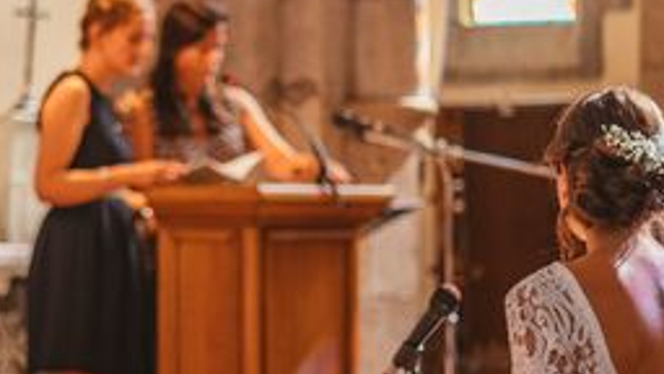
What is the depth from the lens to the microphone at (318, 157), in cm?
756.6
